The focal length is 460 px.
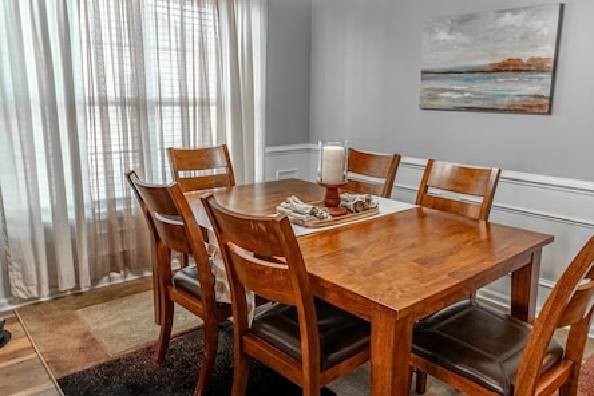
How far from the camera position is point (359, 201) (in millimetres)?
2127

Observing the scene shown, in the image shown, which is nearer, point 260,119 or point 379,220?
point 379,220

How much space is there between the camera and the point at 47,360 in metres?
2.36

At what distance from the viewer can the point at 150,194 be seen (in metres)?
1.88

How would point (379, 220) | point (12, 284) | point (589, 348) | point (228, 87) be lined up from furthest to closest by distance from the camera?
point (228, 87)
point (12, 284)
point (589, 348)
point (379, 220)

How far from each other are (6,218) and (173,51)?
1.44 m

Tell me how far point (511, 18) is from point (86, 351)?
9.60 ft

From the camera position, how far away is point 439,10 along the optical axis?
9.68 feet

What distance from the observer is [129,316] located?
2.80 m

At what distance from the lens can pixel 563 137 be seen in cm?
249

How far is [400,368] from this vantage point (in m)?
1.34

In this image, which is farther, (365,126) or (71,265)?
(365,126)

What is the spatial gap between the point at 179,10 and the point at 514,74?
7.15 ft

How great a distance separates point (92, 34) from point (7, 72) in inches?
20.4

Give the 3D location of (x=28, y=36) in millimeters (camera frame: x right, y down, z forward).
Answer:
(-1492, -903, 2636)

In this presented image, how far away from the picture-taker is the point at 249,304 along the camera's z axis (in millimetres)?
1757

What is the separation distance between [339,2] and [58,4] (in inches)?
78.5

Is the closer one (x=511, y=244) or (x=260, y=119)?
(x=511, y=244)

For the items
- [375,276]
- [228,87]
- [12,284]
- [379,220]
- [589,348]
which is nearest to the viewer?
[375,276]

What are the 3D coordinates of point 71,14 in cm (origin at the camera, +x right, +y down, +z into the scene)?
(-131, -108, 274)

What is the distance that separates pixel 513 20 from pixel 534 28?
0.14 meters

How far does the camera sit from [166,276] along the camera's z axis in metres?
2.19

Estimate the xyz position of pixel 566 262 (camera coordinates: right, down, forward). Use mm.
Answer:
(1545, 370, 2589)
